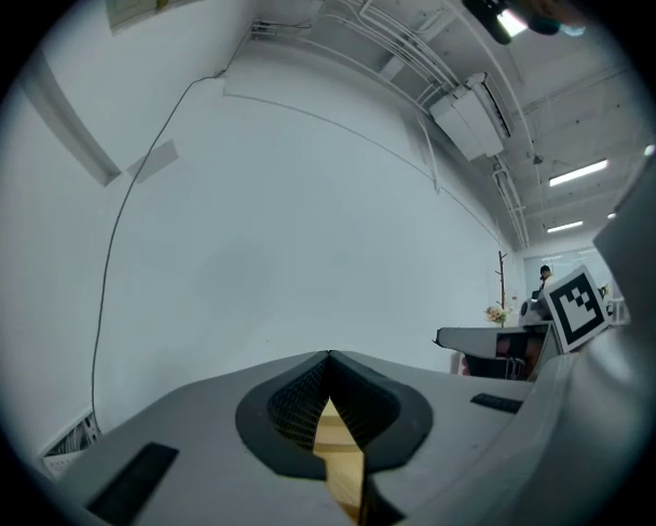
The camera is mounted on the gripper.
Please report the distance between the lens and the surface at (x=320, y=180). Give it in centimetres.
70
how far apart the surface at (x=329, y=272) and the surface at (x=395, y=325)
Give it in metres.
0.44
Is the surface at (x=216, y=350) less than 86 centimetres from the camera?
yes
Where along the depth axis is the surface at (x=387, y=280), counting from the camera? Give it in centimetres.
77
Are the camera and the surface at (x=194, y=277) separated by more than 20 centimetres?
yes
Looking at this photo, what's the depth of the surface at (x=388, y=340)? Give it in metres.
0.72
